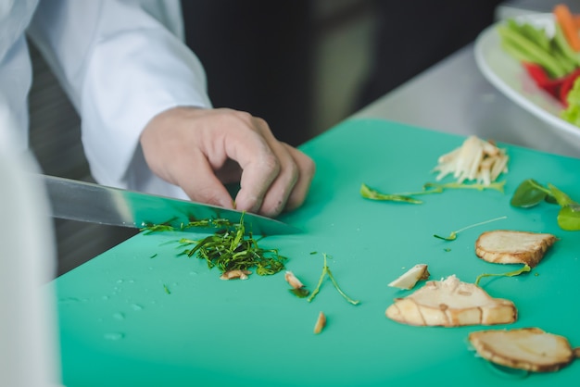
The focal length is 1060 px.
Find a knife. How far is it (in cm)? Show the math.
Position in the image: (145, 208)
Edge pixels: (48, 195), (300, 230)
Size in the image = √((300 - 48)² + (230 - 195)²) = 254 px
Actual size ≈ 15.9 cm
Distance from the camera = focal length · actual size / size in the image = 1060 · 15.9 / 254 = 66.4 cm
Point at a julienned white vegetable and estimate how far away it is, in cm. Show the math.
Position in the image: (473, 162)
Edge pixels: (435, 168), (509, 157)
Size in the image = √((509 - 435)² + (168 - 157)²) = 75 px
Actual size ≈ 5.4 cm
Distance from the camera = focal length · actual size / size in the image = 1060 · 5.4 / 75 = 76.3 cm
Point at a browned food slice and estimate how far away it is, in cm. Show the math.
Position in the image: (451, 305)
Edge pixels: (388, 306), (515, 307)
Size in the image = √((515 - 388)² + (307 - 306)²) = 127 px
Actual size ≈ 7.2 cm
Distance from the camera = focal length · actual size / size in the image = 1060 · 7.2 / 127 = 60.1 cm
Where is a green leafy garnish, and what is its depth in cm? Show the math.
Position in the image: (425, 190)
Edge pixels: (362, 195), (505, 182)
Size in the image = √((505 - 362)² + (195 - 182)²) = 144 px
Actual size ≈ 9.9 cm
Distance from the camera = focal length · actual size / size in the image = 1060 · 9.9 / 144 = 72.9 cm
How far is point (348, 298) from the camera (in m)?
0.625
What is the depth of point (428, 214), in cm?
71.7
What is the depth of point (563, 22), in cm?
99.6
